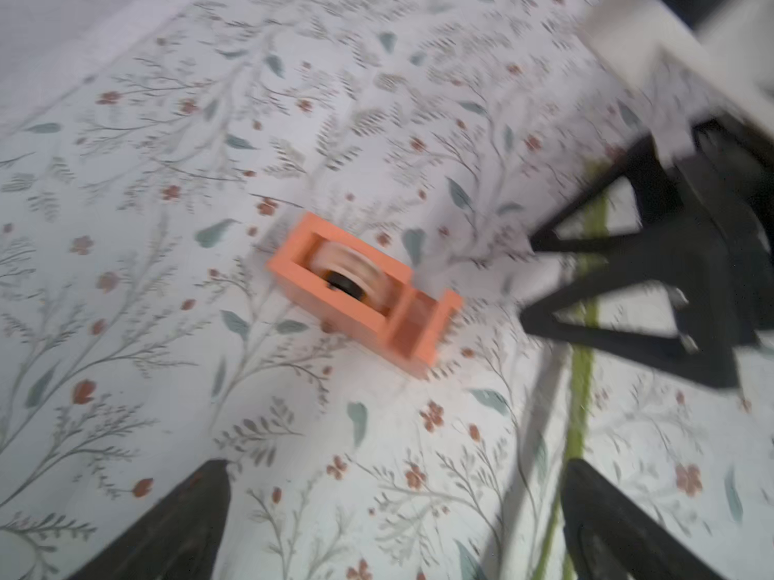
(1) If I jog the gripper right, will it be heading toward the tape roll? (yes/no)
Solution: No.
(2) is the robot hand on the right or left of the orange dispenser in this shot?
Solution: Right.
